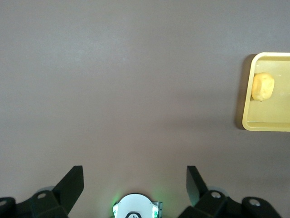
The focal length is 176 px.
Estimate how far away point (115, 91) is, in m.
0.589
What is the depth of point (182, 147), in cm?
63.1
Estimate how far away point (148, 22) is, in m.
0.536
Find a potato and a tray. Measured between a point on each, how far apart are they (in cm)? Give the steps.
Potato: at (263, 86), depth ~ 53.9 cm
Tray: at (267, 123), depth ~ 60.3 cm
Offset in the image plane ~ 13.1 cm
Depth offset = 60.3 - 53.9 = 6.4 cm
Straight-line distance = sqrt(offset in the image plane**2 + depth offset**2) = sqrt(13.1**2 + 6.4**2) = 14.6 cm
